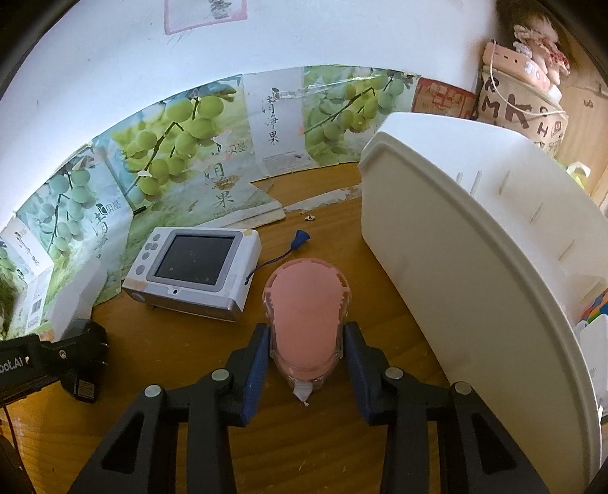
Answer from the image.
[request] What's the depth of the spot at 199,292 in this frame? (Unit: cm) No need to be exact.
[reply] 12
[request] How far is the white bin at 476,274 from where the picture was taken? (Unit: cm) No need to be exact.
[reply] 7
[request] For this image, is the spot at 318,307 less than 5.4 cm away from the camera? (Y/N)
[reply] N
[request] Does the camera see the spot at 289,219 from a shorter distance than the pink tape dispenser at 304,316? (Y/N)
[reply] N
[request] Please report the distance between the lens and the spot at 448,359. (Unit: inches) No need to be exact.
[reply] 4
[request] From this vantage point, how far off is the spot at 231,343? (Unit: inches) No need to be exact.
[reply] 5
